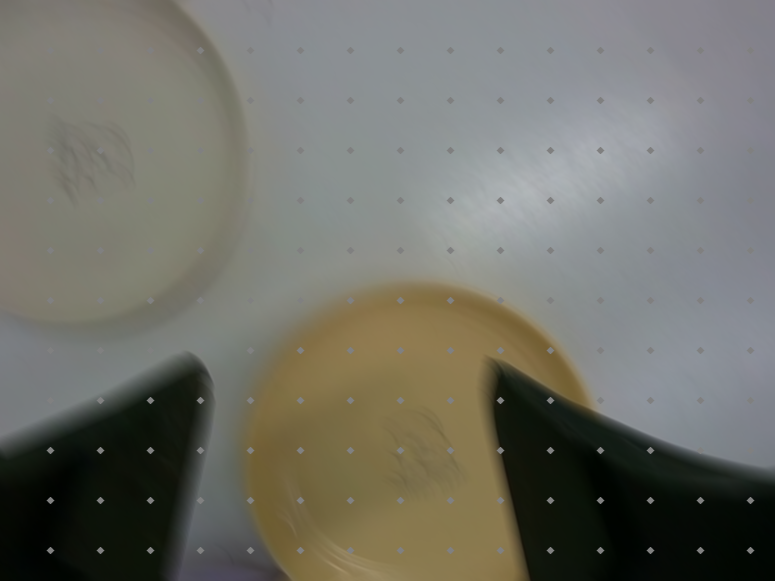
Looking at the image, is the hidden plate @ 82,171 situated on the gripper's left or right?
Left.
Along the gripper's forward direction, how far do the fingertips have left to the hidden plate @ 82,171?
17.5 centimeters.
